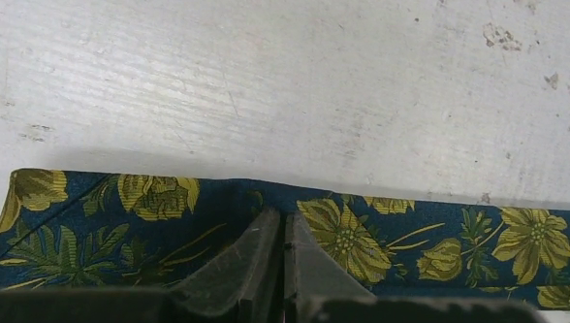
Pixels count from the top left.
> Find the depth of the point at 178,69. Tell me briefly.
From where the picture was taken, the point at 178,69 is about 15.8 cm away.
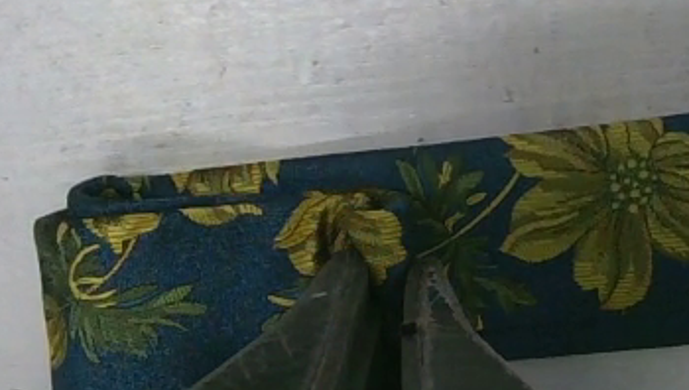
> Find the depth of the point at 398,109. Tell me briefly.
From where the picture was taken, the point at 398,109 is about 16.3 cm away.
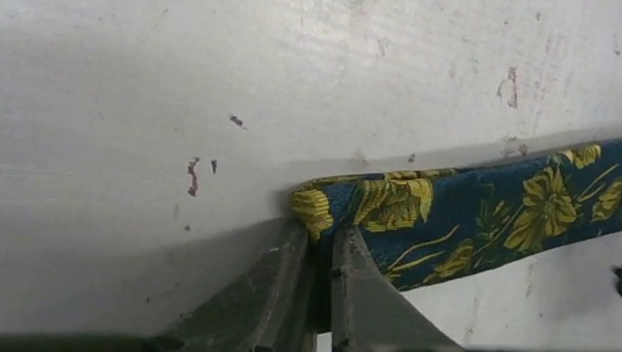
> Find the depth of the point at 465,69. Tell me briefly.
From where the picture was taken, the point at 465,69 is about 18.0 cm away.
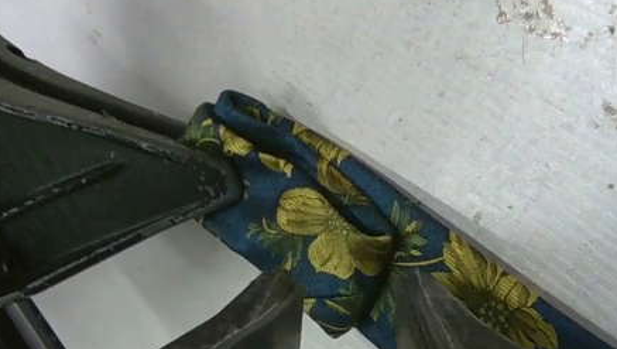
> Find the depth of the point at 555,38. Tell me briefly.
From where the picture was taken, the point at 555,38 is about 15.0 cm away.
